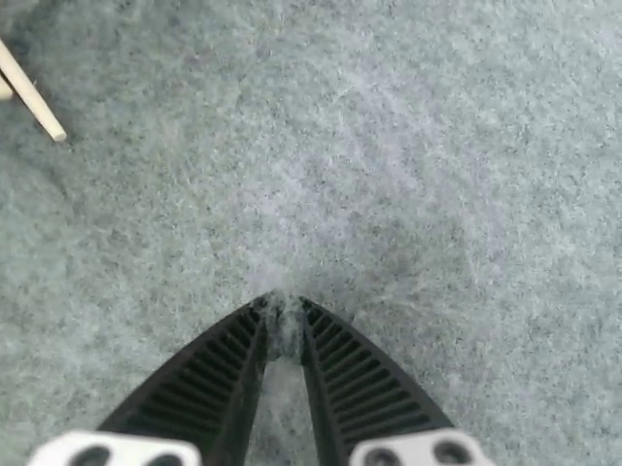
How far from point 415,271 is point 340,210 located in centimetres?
4.1

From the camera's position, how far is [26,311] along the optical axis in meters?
0.136

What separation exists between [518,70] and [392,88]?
87 mm

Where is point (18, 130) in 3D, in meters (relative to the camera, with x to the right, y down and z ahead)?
(-0.102, -0.035, 0.149)

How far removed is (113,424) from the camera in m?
0.078

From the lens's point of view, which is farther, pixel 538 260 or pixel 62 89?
pixel 538 260

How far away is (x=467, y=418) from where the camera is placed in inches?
6.89

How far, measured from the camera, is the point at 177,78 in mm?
174

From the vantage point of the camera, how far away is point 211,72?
18.0 cm

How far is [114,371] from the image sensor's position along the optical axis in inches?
5.48

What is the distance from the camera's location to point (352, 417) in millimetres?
89

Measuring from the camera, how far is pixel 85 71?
16.3cm

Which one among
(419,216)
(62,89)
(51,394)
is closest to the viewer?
(51,394)

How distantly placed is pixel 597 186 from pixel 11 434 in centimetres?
28.0

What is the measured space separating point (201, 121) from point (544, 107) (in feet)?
0.617

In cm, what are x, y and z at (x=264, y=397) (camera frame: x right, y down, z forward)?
(-1.9, 5.7, 15.2)

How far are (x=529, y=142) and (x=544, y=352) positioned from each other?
4.28 inches

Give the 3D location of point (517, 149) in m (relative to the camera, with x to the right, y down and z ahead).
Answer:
(0.103, -0.044, 0.228)

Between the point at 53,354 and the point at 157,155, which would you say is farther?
the point at 157,155

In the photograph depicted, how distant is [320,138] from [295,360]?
94mm

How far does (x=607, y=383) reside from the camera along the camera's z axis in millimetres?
204

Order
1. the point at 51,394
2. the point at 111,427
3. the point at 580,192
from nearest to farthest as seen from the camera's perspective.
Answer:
the point at 111,427 → the point at 51,394 → the point at 580,192

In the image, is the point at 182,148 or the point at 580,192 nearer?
the point at 182,148
